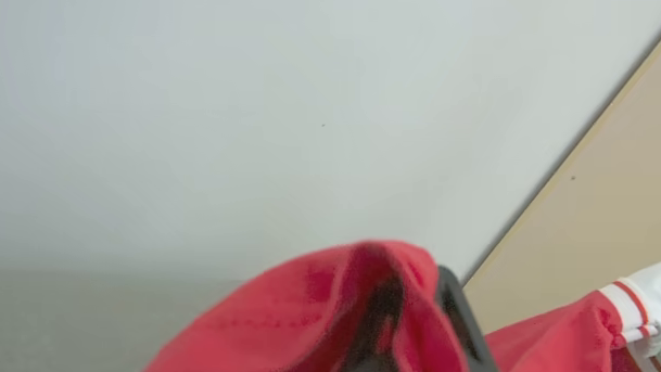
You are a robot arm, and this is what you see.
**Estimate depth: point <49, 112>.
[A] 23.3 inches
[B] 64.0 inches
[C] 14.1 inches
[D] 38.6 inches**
A

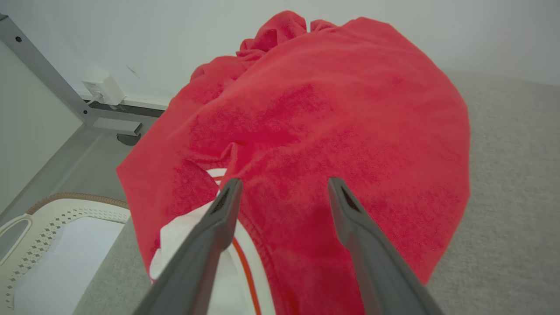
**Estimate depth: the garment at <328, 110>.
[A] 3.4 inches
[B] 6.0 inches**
B

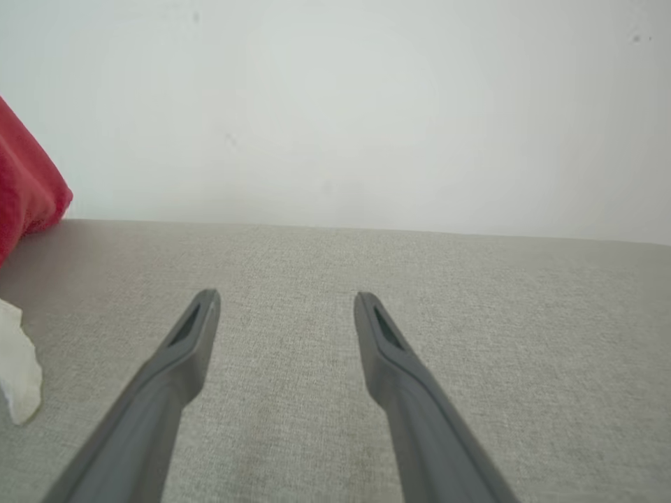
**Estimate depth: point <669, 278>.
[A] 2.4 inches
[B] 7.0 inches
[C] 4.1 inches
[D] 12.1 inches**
D

